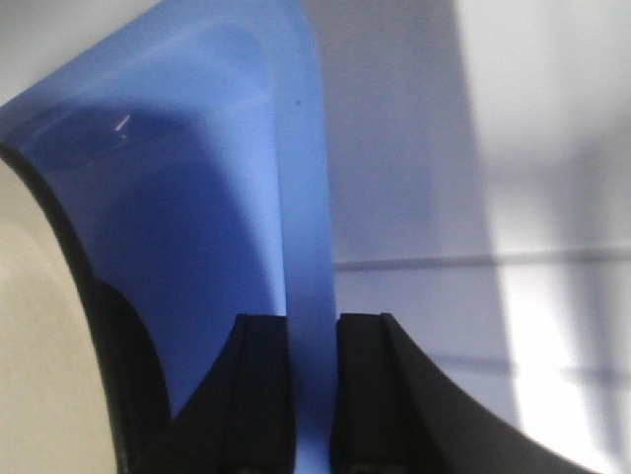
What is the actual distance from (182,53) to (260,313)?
0.323 feet

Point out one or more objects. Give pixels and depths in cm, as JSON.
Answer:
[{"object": "disk", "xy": [39, 345], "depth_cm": 20.1}]

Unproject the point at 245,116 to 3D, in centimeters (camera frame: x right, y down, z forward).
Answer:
(-2.6, -3.9, 18.0)

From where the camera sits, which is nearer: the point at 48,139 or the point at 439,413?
the point at 439,413

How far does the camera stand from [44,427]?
0.655ft

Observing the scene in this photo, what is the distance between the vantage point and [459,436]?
0.214 ft

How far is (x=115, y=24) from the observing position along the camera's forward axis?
272 mm

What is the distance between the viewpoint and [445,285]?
0.638ft

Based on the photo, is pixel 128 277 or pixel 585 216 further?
pixel 128 277

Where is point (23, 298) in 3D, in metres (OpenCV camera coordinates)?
(-0.122, 0.033, 0.206)

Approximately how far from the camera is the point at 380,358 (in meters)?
0.093

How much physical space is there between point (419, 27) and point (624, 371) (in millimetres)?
140

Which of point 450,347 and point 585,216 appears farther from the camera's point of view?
point 450,347

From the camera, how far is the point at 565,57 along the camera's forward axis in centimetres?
15.9

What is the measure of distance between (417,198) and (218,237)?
0.272ft

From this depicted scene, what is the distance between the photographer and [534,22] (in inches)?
6.40

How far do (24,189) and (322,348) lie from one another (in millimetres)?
148

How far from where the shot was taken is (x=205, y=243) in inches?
7.93
